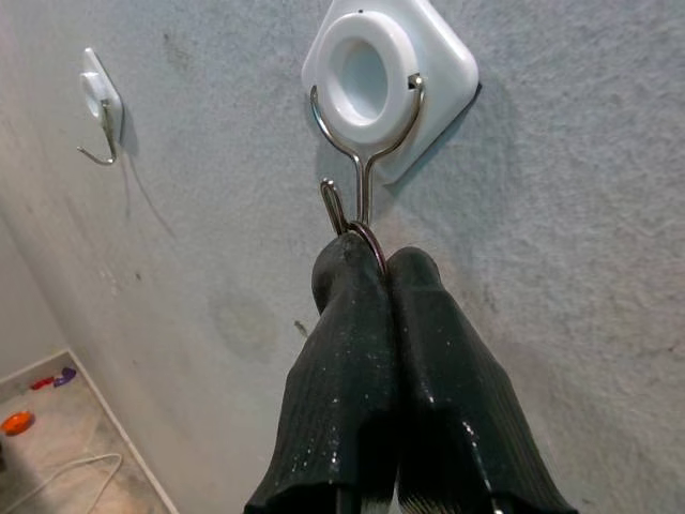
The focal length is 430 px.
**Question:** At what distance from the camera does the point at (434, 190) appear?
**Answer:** 113mm.

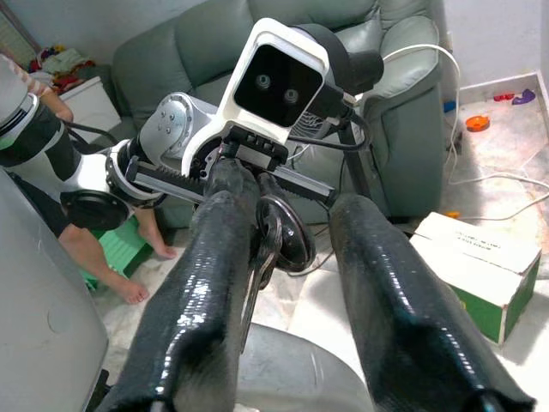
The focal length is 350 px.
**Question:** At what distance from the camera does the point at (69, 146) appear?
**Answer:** 321mm.

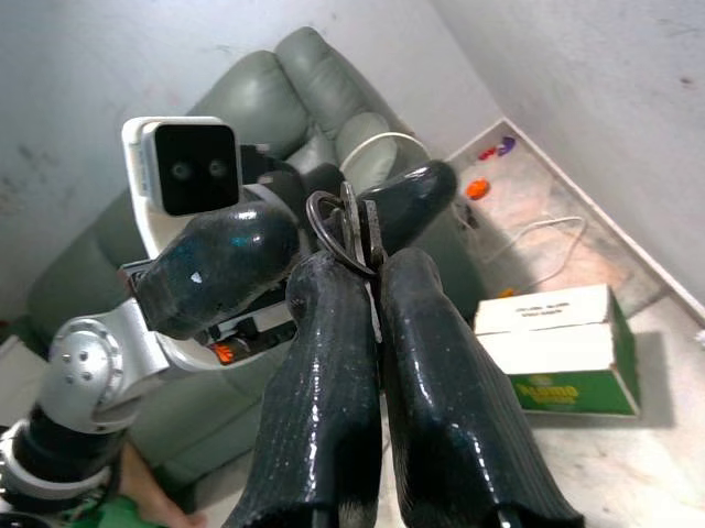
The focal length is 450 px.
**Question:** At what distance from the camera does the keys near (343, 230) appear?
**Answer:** 117mm.

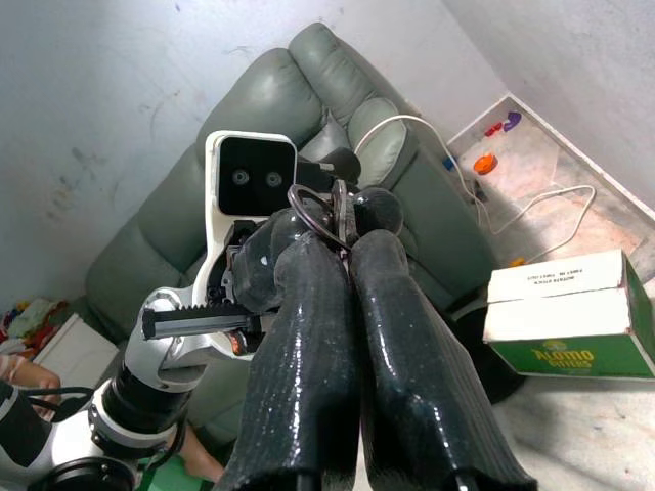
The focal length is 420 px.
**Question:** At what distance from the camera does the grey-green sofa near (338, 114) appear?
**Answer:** 1165mm.

